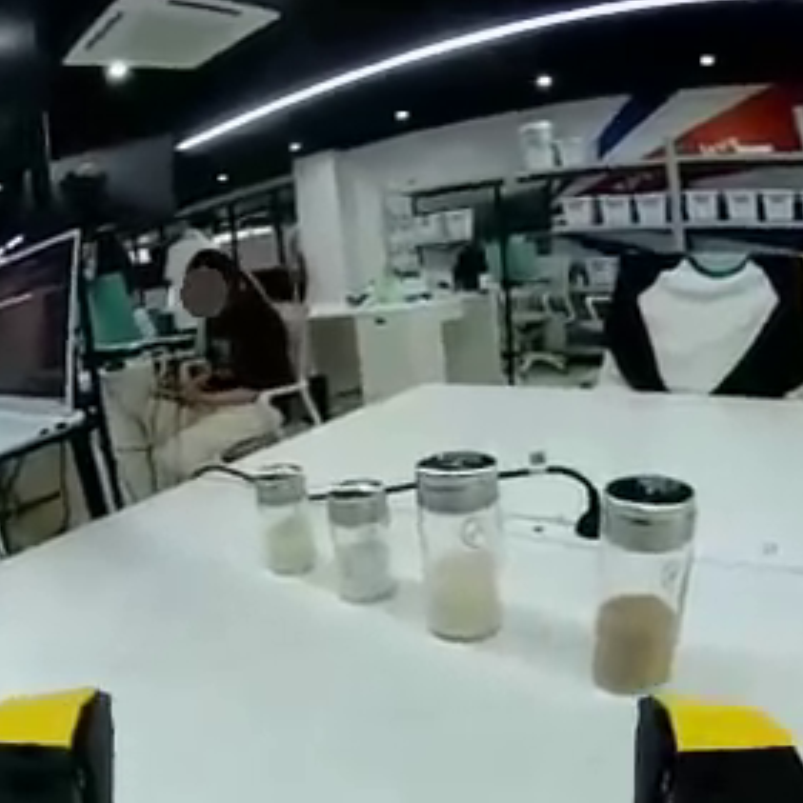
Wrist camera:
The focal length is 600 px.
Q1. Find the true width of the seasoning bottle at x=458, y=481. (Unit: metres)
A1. approx. 0.05 meters

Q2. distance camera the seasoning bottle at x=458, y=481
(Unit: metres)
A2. approx. 0.37 meters

